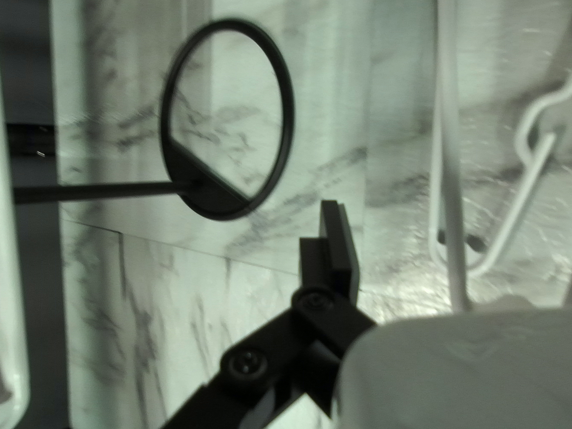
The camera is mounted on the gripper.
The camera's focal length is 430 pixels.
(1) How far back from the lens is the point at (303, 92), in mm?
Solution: About 304 mm.
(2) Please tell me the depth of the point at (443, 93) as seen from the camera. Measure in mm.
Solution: That's 240 mm.
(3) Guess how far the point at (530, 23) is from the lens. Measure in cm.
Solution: Somewhere near 21.0 cm.
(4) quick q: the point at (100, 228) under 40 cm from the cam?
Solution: No.
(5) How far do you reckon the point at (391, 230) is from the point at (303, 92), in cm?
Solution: roughly 11.4 cm
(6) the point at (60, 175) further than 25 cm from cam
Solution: Yes.
